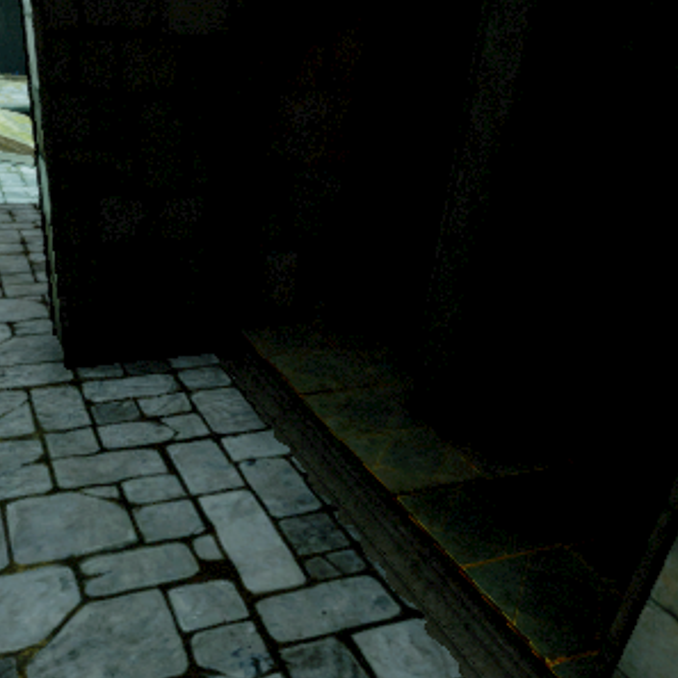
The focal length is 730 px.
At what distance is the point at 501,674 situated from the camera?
13.0ft

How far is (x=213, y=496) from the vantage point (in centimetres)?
533

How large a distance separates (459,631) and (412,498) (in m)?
1.07

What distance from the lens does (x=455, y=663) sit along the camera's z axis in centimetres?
408

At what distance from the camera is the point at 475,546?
4671 mm

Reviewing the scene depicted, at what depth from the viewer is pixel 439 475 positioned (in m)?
5.37

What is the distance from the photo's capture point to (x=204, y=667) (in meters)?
3.78

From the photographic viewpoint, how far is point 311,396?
6402 mm

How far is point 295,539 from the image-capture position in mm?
4958

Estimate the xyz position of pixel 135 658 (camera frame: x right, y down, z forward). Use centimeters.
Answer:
(-115, 181, 377)

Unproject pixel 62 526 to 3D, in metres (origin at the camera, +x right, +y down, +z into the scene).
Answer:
(-1.94, 1.32, 4.77)

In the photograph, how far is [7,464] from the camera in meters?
5.39

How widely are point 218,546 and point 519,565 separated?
195 cm

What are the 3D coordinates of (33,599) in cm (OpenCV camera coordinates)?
(-188, 160, 408)
